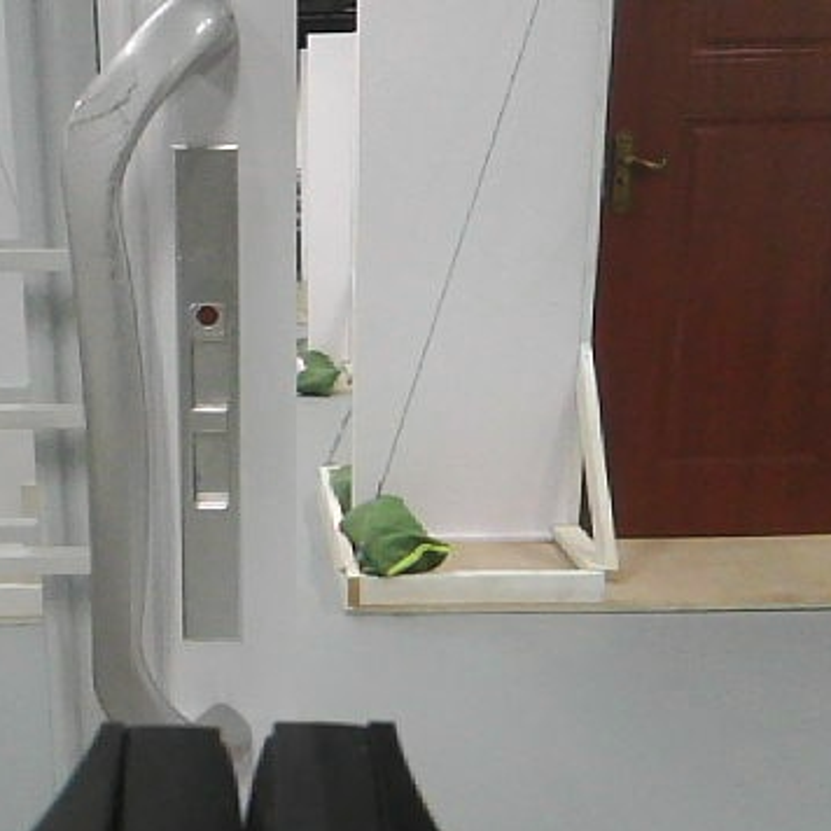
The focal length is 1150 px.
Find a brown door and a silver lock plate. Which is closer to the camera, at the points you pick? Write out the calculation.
Brown door: at (759, 255), depth ≈ 299.6 cm
Silver lock plate: at (208, 386), depth ≈ 48.4 cm
Compare the depths: 48.4 < 299.6
Closer: silver lock plate
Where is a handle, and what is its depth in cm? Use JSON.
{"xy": [117, 353], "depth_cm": 46.3}
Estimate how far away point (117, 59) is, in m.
0.412
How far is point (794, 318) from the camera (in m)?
3.030
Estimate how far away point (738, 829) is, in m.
1.821
